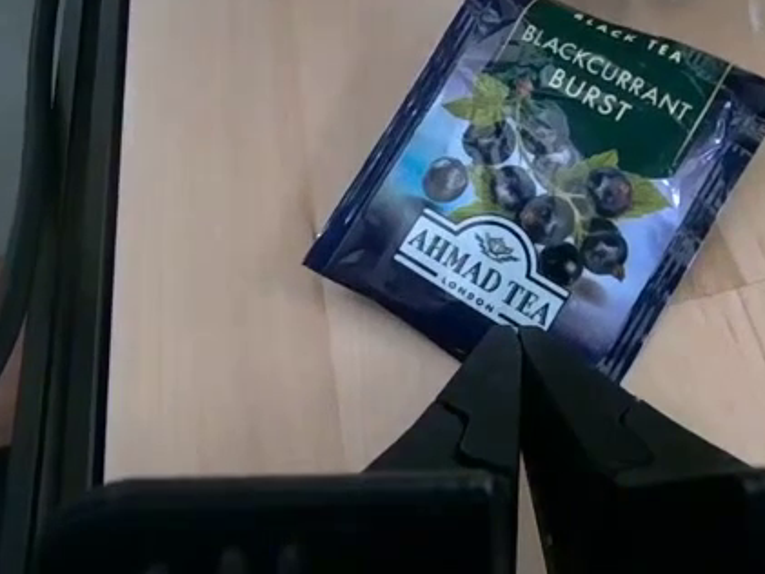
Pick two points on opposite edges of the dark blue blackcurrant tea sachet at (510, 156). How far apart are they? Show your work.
True span ≈ 5.3 cm
Opposite edges: (407, 96), (689, 262)
Apparent span = √((689 − 407)² + (262 − 96)²) = 327 px
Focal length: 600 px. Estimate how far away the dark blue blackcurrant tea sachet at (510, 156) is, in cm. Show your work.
Distance from the camera = focal length × true span ÷ apparent span = 600 × 5.3 ÷ 327 = 9.7 cm
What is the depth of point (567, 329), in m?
0.09
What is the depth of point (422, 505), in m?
0.04
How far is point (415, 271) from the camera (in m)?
0.09
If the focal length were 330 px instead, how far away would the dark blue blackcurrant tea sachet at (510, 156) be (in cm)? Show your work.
Distance from the camera = focal length × true span ÷ apparent span = 330 × 5.3 ÷ 327 = 5.3 cm
